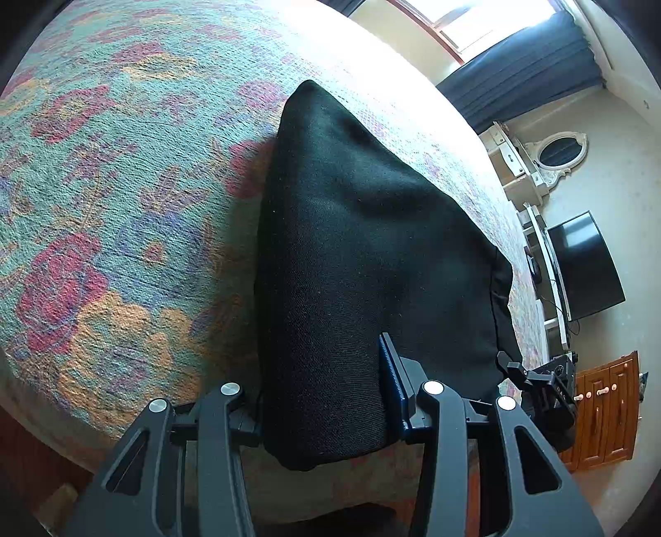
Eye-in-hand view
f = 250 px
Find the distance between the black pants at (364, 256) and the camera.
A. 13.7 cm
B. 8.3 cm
A
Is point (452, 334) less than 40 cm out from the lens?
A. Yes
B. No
A
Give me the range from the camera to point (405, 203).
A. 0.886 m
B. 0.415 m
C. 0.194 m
C
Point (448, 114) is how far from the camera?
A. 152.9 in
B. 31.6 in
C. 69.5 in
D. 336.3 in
B
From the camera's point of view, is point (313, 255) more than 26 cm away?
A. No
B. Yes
A
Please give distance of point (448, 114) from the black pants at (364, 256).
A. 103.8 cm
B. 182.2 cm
A
